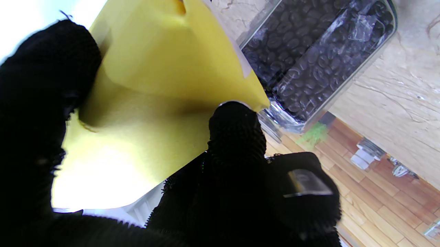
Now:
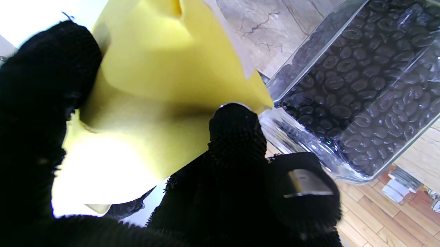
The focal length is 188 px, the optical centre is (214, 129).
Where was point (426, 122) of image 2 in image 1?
[347, 75]
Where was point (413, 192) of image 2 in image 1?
[377, 160]
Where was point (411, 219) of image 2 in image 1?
[374, 183]
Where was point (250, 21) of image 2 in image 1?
out of view
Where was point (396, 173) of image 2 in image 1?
[364, 144]
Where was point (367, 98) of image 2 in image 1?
[298, 54]
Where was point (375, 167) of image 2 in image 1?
[308, 114]
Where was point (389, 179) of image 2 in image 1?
[357, 149]
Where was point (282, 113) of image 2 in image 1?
hidden
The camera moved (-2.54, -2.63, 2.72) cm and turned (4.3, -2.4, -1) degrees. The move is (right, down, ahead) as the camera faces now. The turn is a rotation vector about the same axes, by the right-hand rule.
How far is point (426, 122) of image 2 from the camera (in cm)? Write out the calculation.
Match in image 1: (347, 75)
Lens distortion: too large to triangulate
Estimated depth ~ 12.2 cm
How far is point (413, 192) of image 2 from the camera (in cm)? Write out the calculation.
Match in image 1: (377, 160)
Lens distortion: too large to triangulate
Estimated depth ~ 45.3 cm
